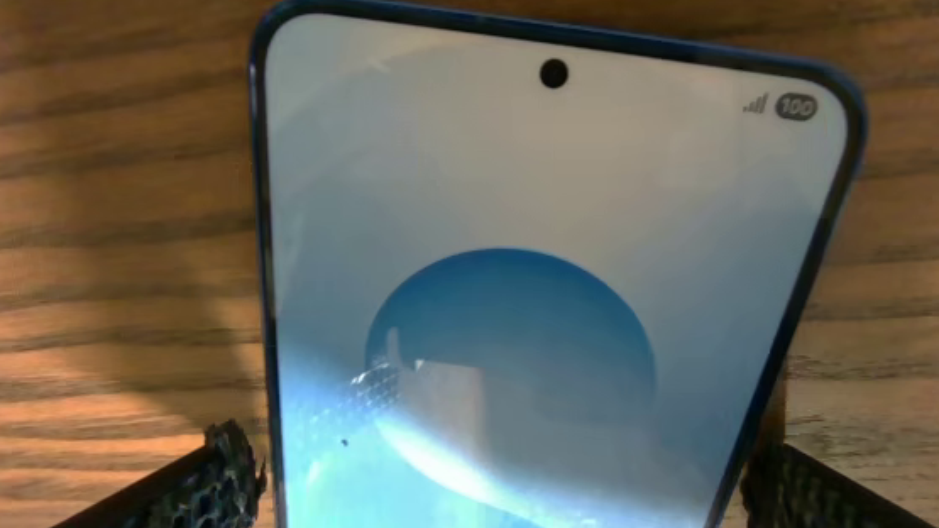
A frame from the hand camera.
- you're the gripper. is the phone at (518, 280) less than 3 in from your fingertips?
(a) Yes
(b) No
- a
